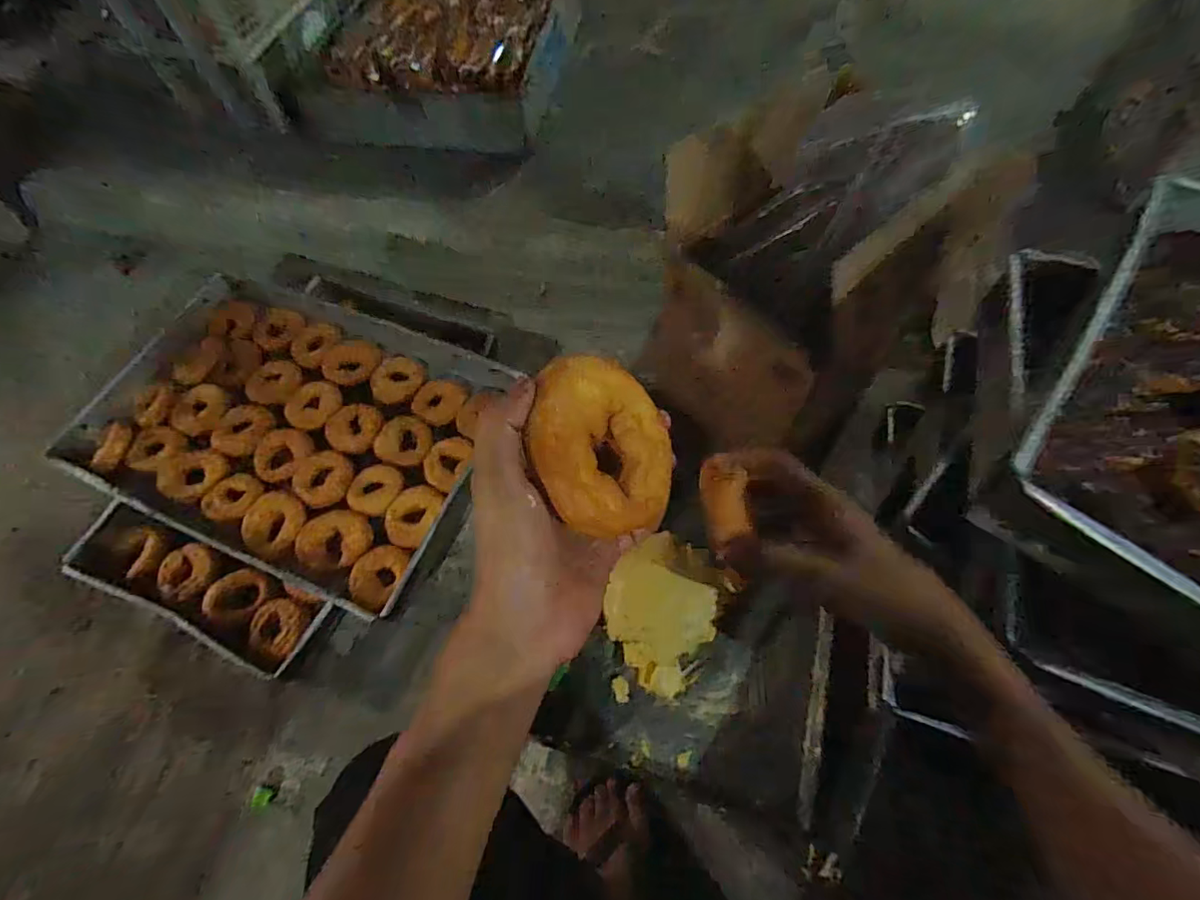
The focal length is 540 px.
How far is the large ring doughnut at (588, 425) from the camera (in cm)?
29.4
